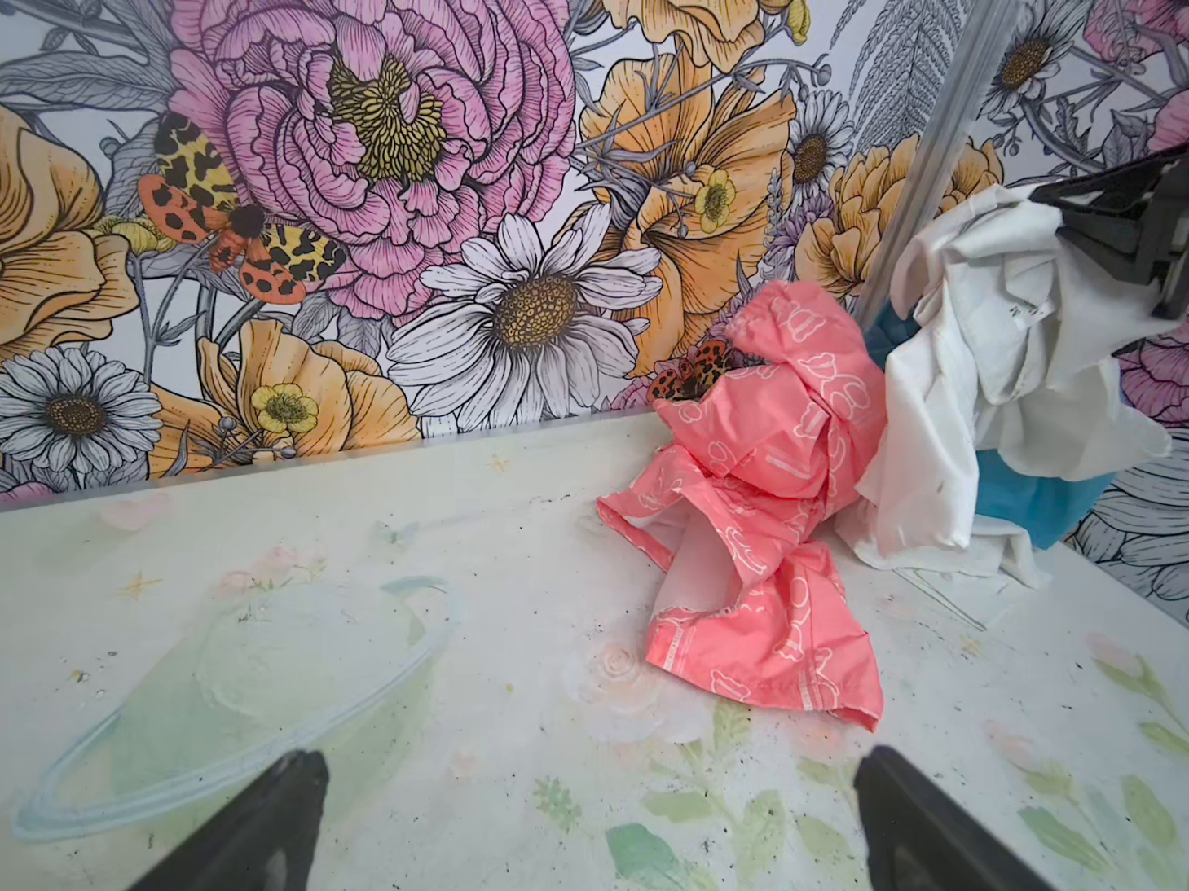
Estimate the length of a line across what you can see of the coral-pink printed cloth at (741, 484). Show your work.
Physical span: about 34.2 cm
Opposite edges: (739, 701), (744, 307)
Apparent span = sqrt((744 - 739)^2 + (701 - 307)^2) = 394 px
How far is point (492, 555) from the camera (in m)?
0.509
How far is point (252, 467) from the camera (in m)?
0.578
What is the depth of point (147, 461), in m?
0.547
